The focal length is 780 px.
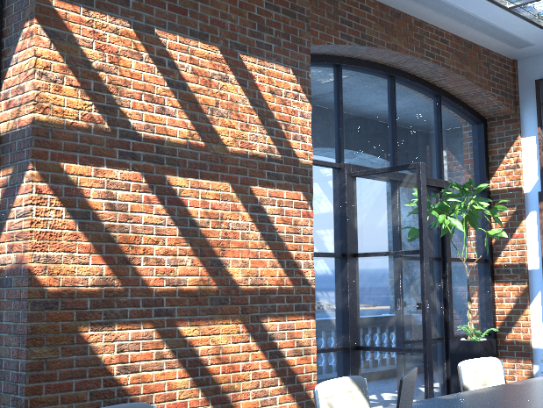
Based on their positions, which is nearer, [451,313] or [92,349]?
[92,349]

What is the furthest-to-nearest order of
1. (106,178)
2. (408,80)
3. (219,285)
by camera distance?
1. (408,80)
2. (219,285)
3. (106,178)

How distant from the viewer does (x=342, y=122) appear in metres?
7.22

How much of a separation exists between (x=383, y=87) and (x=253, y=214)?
279 cm

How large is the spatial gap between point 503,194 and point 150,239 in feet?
17.2

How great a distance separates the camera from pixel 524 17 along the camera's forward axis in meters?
7.59

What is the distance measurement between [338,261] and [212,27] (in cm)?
255

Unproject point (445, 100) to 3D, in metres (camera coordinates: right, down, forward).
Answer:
(1.93, -1.15, 8.59)

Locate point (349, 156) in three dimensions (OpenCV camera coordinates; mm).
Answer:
(736, -447, 7308)

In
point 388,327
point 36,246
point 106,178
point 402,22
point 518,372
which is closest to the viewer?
point 36,246

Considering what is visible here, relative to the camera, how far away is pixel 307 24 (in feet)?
20.6

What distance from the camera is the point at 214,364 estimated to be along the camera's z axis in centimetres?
526

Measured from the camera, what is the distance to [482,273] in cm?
891

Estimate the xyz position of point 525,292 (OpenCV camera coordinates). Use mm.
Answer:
(2836, 987, 8634)

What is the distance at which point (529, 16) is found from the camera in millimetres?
7560

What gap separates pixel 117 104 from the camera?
16.0 ft

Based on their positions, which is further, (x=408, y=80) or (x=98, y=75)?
(x=408, y=80)

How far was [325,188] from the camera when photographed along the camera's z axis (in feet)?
23.0

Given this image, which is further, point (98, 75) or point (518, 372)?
point (518, 372)

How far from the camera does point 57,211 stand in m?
4.51

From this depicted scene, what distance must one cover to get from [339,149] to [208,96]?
2068 mm

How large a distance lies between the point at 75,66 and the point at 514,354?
6.12m

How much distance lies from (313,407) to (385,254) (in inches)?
62.6
